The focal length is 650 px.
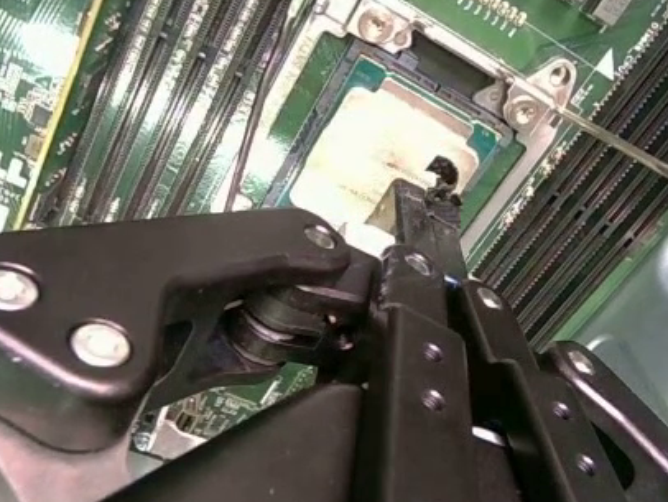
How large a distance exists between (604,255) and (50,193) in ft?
0.534

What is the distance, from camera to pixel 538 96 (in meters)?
0.171

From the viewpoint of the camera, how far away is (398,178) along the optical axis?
0.563 feet

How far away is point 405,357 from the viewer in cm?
9.0

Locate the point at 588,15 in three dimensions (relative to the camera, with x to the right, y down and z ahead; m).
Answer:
(0.065, -0.060, 0.163)

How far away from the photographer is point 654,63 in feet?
0.548

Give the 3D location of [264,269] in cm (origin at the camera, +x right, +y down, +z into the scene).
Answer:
(-1.1, 0.3, 10.1)

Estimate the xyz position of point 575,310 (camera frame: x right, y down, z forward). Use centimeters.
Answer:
(8.0, 2.0, 21.2)

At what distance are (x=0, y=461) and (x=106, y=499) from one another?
0.012 m

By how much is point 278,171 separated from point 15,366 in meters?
0.124

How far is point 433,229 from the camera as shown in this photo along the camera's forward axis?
15.1 cm

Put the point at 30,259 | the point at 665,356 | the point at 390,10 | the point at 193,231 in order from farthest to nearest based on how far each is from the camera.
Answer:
the point at 665,356 → the point at 390,10 → the point at 193,231 → the point at 30,259

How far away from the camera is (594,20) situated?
165 mm

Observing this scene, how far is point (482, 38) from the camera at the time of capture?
0.168 m

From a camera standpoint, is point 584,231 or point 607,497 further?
point 584,231

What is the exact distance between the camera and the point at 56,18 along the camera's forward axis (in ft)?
0.541

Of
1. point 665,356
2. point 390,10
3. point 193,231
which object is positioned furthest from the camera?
point 665,356

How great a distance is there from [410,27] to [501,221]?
6.6 centimetres

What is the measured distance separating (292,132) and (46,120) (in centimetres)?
6.6

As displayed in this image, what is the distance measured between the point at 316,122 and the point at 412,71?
0.029 metres

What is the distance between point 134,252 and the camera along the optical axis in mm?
88

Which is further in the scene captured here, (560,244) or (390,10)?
(560,244)

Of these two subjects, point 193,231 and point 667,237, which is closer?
point 193,231
